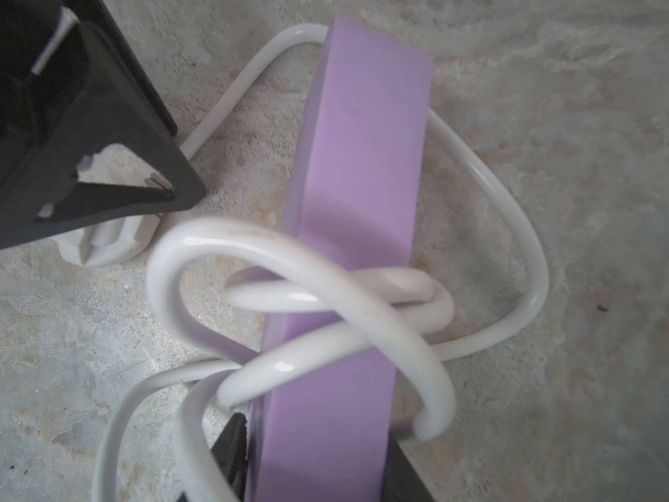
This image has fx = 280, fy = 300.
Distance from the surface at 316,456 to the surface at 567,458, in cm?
12.3 cm

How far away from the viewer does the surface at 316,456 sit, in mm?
70 mm

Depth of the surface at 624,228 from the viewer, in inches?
5.7 in

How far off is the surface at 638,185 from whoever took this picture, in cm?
14.7 cm

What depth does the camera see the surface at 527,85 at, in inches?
6.2 in

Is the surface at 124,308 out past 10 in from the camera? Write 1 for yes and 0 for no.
0

